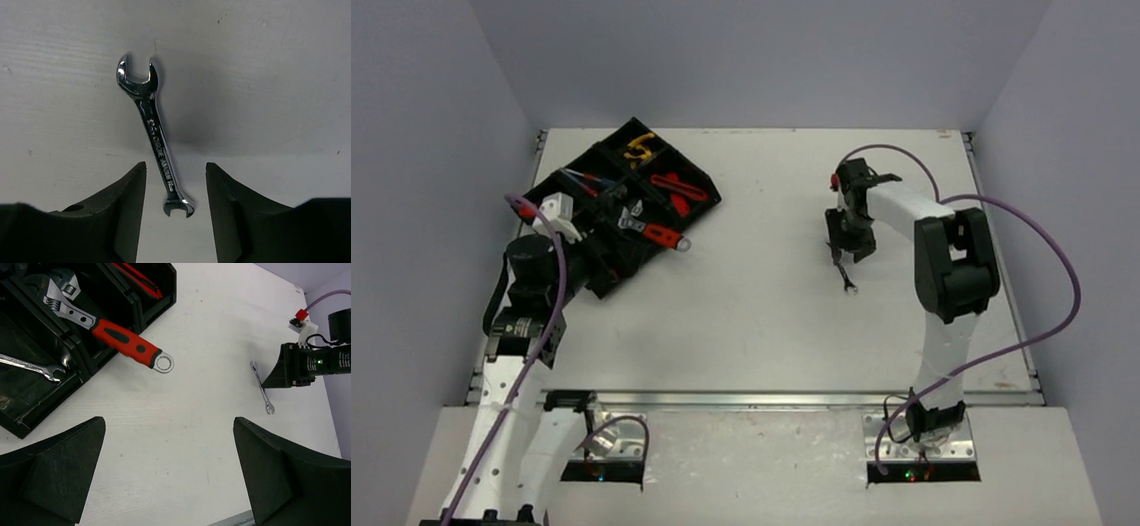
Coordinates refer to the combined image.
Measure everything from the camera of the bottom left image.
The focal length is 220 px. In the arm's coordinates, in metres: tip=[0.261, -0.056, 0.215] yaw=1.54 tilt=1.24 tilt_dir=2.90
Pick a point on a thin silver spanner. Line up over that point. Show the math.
Thin silver spanner: pixel (27, 364)
Spot straight below the gripper: (100, 443)
Gap right in the image ≈ -0.113 m
Gap up in the image ≈ 0.105 m
Image right, in the arm's axes = (cos(yaw), sin(yaw)) = (cos(1.54), sin(1.54)) = (0.031, 1.000)
Image up, in the arm's axes = (-sin(yaw), cos(yaw)) = (-1.000, 0.031)
Move = gap right × image right + gap up × image up = -0.113 × (0.031, 1.000) + 0.105 × (-1.000, 0.031) = (-0.109, -0.110) m
New position = tip + move = (0.261, -0.056) + (-0.109, -0.110) = (0.152, -0.166) m
Distance to move = √((-0.109)² + (-0.110)²) = 0.155 m
Lined up to begin with (within 0.02 m)? 0.155 ≥ 0.02, so no
